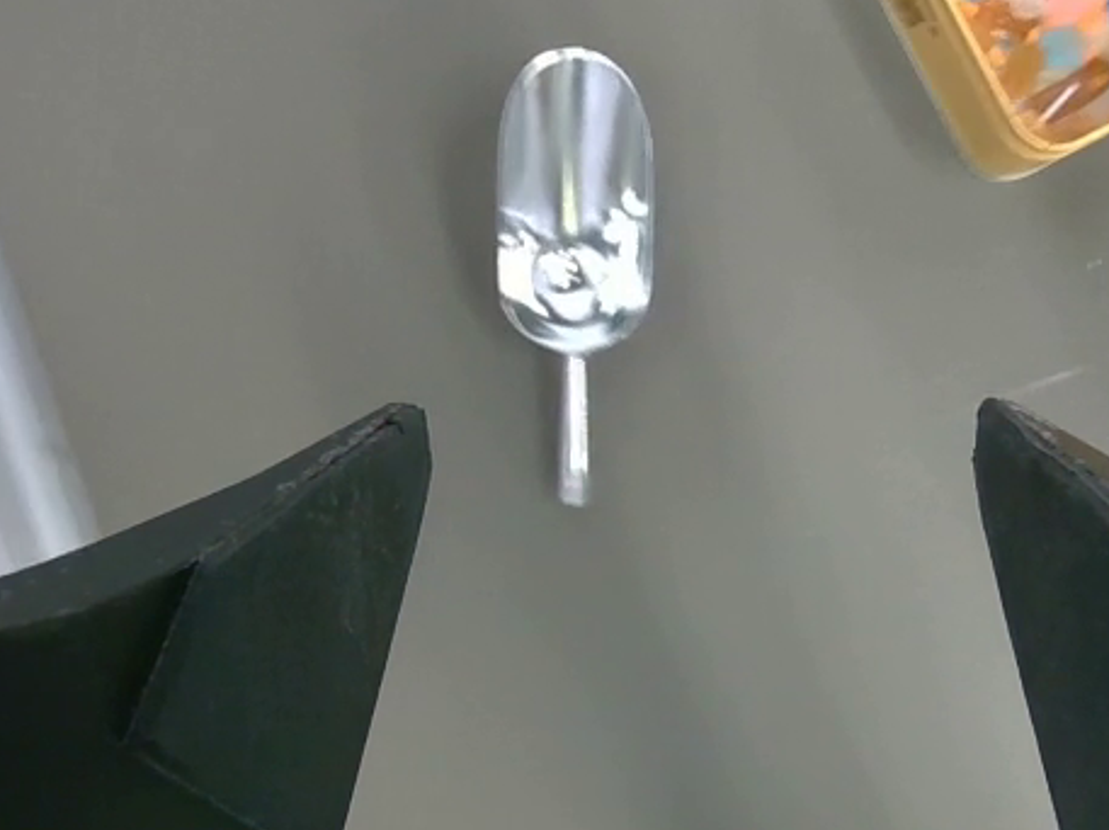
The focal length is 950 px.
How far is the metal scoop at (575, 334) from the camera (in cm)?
38.5
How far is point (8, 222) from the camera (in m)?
0.40
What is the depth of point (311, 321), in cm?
40.6
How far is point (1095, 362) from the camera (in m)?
0.42
